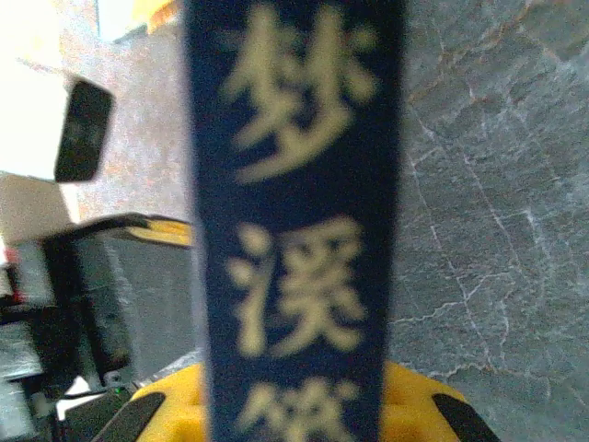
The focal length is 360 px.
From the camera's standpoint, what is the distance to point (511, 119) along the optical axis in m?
0.092

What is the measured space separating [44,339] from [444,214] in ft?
0.473

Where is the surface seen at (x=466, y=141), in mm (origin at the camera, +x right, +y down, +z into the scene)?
(48, -22, 101)

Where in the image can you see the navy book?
(294, 184)

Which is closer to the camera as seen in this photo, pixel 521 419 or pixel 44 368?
pixel 521 419

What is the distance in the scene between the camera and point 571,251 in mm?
85

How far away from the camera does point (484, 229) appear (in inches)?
3.94

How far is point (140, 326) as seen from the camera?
14.1 centimetres

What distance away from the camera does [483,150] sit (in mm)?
98

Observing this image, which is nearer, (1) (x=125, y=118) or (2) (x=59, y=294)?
(2) (x=59, y=294)

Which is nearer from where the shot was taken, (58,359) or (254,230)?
(254,230)

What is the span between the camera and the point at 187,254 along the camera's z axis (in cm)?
14.0

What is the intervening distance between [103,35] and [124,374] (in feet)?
1.117

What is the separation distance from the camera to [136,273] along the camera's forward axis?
0.138 meters

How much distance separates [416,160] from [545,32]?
44mm

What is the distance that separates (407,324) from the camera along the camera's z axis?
0.123 metres

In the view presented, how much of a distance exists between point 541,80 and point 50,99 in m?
0.162

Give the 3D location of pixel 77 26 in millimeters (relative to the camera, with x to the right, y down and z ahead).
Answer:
(-268, -233, 434)
